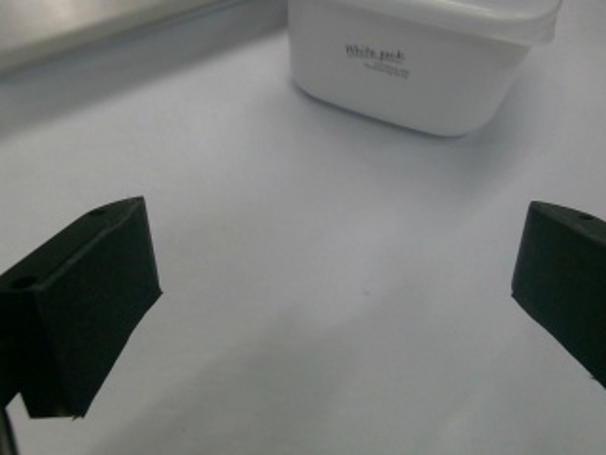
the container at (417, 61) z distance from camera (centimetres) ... 16.7
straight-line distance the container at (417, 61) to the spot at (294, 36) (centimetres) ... 5.6
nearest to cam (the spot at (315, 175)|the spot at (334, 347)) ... spot at (334, 347)
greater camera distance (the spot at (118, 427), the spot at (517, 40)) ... spot at (517, 40)
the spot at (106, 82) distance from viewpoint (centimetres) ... 21.3
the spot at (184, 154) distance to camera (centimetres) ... 18.5
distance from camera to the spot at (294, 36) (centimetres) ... 18.4
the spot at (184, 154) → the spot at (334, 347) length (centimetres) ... 10.8
